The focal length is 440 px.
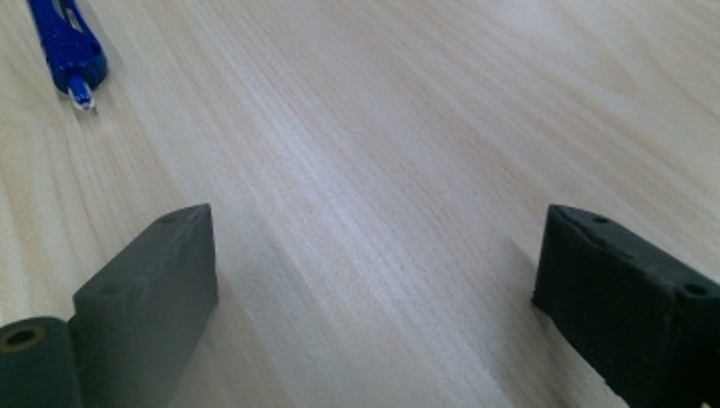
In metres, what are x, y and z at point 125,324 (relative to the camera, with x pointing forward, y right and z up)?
(0.058, -0.032, -0.017)

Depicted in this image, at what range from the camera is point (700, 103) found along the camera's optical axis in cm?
13.7

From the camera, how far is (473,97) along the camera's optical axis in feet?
0.444

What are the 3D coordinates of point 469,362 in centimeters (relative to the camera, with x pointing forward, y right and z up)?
(9.7, 2.4, -3.5)

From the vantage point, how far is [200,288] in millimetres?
82

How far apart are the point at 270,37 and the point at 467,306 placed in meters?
0.106

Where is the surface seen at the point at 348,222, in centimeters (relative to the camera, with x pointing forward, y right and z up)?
(11.2, -0.3, -0.5)

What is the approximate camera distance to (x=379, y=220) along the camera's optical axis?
4.45 inches

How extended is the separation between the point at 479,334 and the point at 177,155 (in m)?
0.091

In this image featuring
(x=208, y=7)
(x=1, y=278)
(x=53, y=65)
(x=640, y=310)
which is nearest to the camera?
(x=640, y=310)

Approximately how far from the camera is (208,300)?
95mm

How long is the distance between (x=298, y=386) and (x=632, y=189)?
0.330 feet

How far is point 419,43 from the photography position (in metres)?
0.146

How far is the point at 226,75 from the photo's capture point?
5.36 inches

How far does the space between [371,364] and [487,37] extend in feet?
0.371

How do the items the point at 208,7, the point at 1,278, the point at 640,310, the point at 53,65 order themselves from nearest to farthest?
the point at 640,310 < the point at 1,278 < the point at 53,65 < the point at 208,7

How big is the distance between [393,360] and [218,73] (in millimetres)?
100

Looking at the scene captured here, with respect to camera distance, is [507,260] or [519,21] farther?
[519,21]

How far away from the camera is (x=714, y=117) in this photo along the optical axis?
0.135 m

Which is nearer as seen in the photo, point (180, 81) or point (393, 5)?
point (180, 81)

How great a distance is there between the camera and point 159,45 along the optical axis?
142 mm

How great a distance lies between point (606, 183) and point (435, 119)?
4.9cm

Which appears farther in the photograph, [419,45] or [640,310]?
[419,45]
